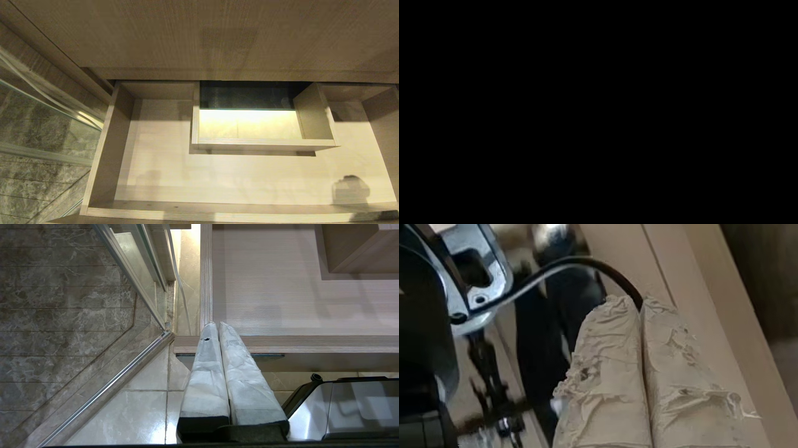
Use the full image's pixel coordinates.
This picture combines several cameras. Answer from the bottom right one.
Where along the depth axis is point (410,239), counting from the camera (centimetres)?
About 26cm

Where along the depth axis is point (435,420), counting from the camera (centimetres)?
About 20cm

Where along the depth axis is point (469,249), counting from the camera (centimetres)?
About 30cm

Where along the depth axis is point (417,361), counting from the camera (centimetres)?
About 22cm

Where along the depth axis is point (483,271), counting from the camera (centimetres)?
About 32cm

